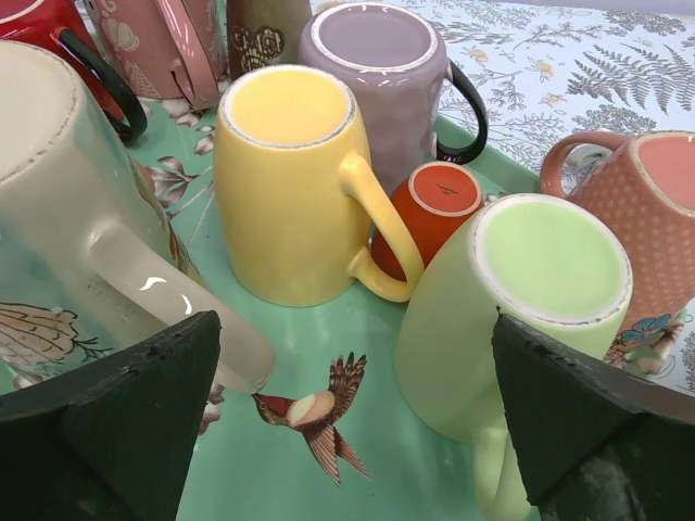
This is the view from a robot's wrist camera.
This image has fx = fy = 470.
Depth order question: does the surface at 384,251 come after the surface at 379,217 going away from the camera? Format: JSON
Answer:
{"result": true}
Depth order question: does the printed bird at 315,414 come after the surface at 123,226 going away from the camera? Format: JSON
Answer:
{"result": true}
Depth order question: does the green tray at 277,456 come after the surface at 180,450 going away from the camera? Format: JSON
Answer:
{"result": true}
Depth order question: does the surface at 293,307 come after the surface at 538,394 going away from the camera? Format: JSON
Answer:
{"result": true}
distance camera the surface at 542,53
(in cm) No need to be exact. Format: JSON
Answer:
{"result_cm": 42}
